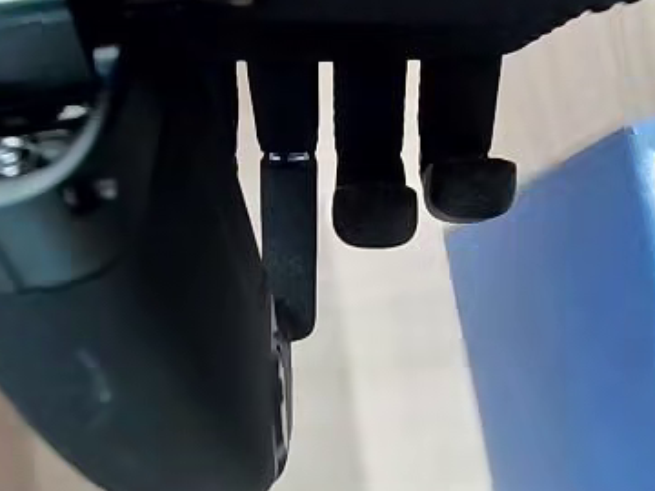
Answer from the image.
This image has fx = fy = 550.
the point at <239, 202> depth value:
6.9 centimeters
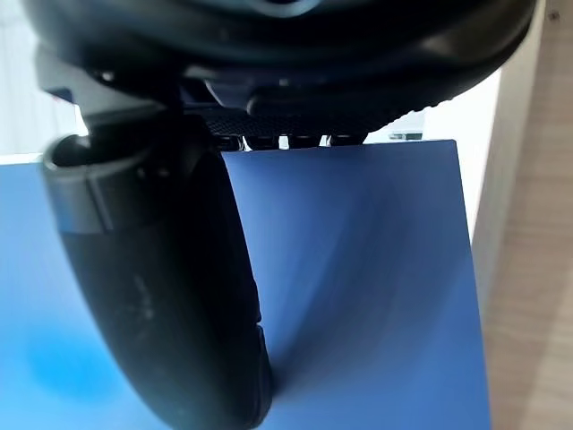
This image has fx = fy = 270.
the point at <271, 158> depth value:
11.4 centimeters
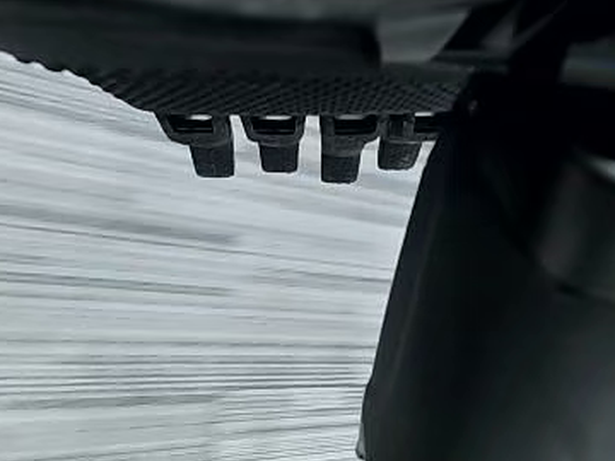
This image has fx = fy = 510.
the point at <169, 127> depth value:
11.4 centimeters
